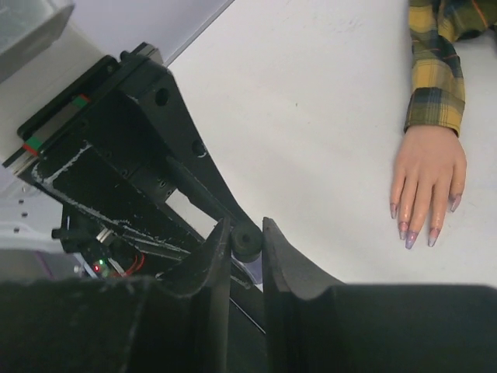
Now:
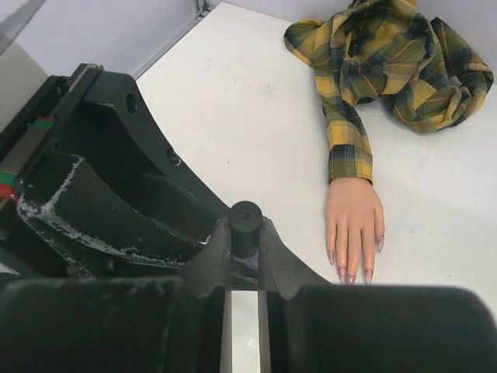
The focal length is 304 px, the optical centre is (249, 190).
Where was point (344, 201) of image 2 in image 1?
[418, 152]
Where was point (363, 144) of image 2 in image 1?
[456, 88]
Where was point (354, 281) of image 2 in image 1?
[415, 238]
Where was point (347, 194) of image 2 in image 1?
[423, 144]
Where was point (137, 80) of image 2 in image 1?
[215, 19]
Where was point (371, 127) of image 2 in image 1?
[472, 68]
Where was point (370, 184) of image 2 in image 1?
[455, 135]
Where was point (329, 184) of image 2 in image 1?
[404, 132]
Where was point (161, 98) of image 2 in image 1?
[237, 37]
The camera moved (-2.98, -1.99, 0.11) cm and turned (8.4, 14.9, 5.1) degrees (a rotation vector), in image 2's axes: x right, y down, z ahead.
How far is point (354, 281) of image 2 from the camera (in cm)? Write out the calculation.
Match in image 1: (415, 238)
Lens distortion: small
With the camera's turn undone = (415, 238) rotated by (-8.4, -14.9, -5.1) degrees = (332, 267)
Shift in x = 332 − 354 = -22 px
Pixels from centre = 332 − 249 = 83 px
Depth = (focal length × move right − pixels from centre × move ahead) ÷ shift = (304 × (-2.98) − 83 × 0.11) ÷ (-22) = (-905.92 − 9.13) ÷ (-22) = -915.05 ÷ (-22) = 41.6 cm
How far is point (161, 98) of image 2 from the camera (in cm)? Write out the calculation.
Match in image 1: (237, 37)
Lens distortion: small
With the camera's turn undone = (237, 37) rotated by (-8.4, -14.9, -5.1) degrees = (147, 89)
Shift in x = 147 − 161 = -14 px
Pixels from centre = 147 − 249 = -102 px
Depth = (focal length × move right − pixels from centre × move ahead) ÷ shift = (304 × (-2.98) − (-102) × 0.11) ÷ (-14) = (-905.92 − (-11.22)) ÷ (-14) = -894.7 ÷ (-14) = 63.9 cm
